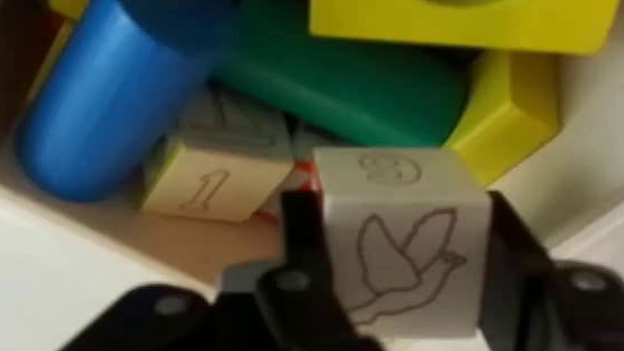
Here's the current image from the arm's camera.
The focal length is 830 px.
Operator: How far into the scene is the pale wooden letter block at (406, 266), counting from the camera? Reply in plain English.
Robot: Roughly 15.3 centimeters.
Operator: How far is point (383, 71) away from the pale wooden letter block at (406, 266)? Reply in plain English.
Robot: Just about 6.1 centimeters.
Operator: How far does the camera sit from the green block at (339, 73)? Reply in plain English.
Robot: I'd estimate 19.5 centimeters.
Operator: What's the distance from my viewpoint to point (583, 121)? Reply in plain English.
Robot: Its depth is about 18.6 centimeters.
Operator: From the camera, how far is point (68, 205)? Reply in plain English.
Robot: Maybe 19.8 centimeters.
